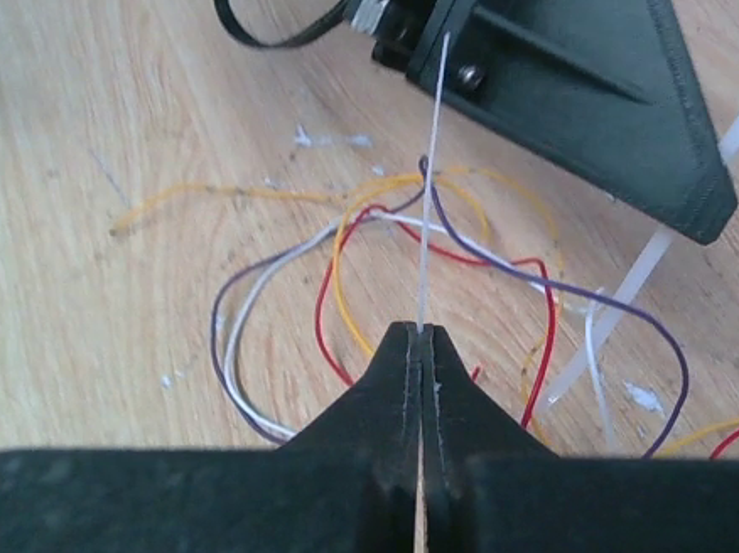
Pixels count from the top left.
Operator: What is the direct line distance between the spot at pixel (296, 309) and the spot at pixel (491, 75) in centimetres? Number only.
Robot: 13.9
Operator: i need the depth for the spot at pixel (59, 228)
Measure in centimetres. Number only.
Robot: 31.1
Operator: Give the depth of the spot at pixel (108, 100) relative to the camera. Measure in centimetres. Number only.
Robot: 36.8
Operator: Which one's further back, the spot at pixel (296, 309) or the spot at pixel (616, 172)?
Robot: spot at pixel (296, 309)
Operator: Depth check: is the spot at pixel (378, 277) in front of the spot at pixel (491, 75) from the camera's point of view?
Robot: no
